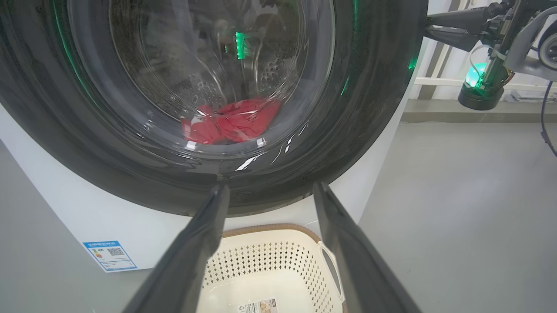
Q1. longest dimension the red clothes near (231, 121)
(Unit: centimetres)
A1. 16 centimetres

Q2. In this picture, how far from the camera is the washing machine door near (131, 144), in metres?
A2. 0.30 metres

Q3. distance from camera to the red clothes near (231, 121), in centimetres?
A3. 38 centimetres

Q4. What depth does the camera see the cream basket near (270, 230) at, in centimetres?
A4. 46 centimetres

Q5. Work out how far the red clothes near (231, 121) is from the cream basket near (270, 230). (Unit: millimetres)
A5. 240 millimetres

